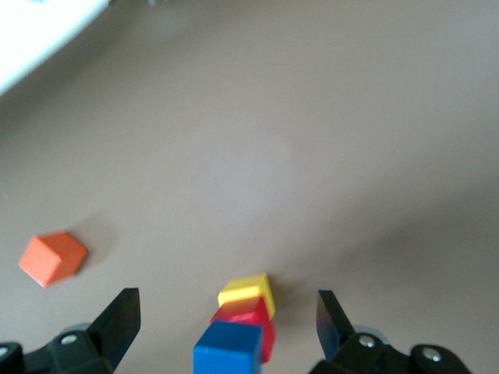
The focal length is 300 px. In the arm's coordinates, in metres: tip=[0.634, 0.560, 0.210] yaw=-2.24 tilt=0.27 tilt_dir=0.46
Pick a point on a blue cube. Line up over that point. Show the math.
Blue cube: pixel (228, 352)
Where the gripper would land: (283, 236)
Error right in the picture ≈ -0.025 m
Error up in the picture ≈ -0.071 m
Picture right, in the arm's axes = (cos(yaw), sin(yaw)) = (cos(-2.24), sin(-2.24)) = (-0.620, -0.784)
Picture up, in the arm's axes = (-sin(yaw), cos(yaw)) = (0.784, -0.620)
Move = error right × picture right + error up × picture up = -0.025 × (-0.620, -0.784) + (-0.071) × (0.784, -0.620) = (-0.040, 0.064) m
Target = tip + move = (0.634, 0.560) + (-0.040, 0.064) = (0.594, 0.624) m
Distance to move = √((-0.040)² + 0.064²) = 0.075 m
Already lined up (within 0.02 m)? 0.075 ≥ 0.02, so no
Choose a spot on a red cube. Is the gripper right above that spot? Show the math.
Red cube: pixel (262, 319)
Where the gripper would land: (283, 236)
Error right in the picture ≈ -0.012 m
Error up in the picture ≈ -0.071 m
Picture right, in the arm's axes = (cos(yaw), sin(yaw)) = (cos(-2.24), sin(-2.24)) = (-0.620, -0.784)
Picture up, in the arm's axes = (-sin(yaw), cos(yaw)) = (0.784, -0.620)
Move = error right × picture right + error up × picture up = -0.012 × (-0.620, -0.784) + (-0.071) × (0.784, -0.620) = (-0.048, 0.053) m
Target = tip + move = (0.634, 0.560) + (-0.048, 0.053) = (0.586, 0.613) m
Distance to move = √((-0.048)² + 0.053²) = 0.072 m
Lined up (within 0.02 m)? 0.072 ≥ 0.02, so no
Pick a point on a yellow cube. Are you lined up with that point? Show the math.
Yellow cube: pixel (247, 289)
Where the gripper would land: (283, 236)
Error right in the picture ≈ -0.034 m
Error up in the picture ≈ -0.052 m
Picture right, in the arm's axes = (cos(yaw), sin(yaw)) = (cos(-2.24), sin(-2.24)) = (-0.620, -0.784)
Picture up, in the arm's axes = (-sin(yaw), cos(yaw)) = (0.784, -0.620)
Move = error right × picture right + error up × picture up = -0.034 × (-0.620, -0.784) + (-0.052) × (0.784, -0.620) = (-0.020, 0.059) m
Target = tip + move = (0.634, 0.560) + (-0.020, 0.059) = (0.614, 0.619) m
Distance to move = √((-0.020)² + 0.059²) = 0.062 m
Lined up (within 0.02 m)? 0.062 ≥ 0.02, so no
